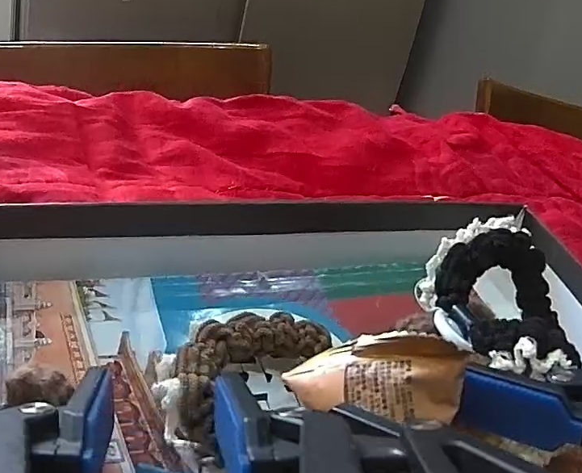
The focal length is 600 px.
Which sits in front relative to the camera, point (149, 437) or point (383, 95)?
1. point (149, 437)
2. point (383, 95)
1
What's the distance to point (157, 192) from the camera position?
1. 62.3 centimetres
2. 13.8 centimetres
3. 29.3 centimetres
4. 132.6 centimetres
3
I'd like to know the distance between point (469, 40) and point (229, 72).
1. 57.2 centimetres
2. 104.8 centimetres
2
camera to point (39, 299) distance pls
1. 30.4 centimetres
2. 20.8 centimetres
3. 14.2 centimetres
2
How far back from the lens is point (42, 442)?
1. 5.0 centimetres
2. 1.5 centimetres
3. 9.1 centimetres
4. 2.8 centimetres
3
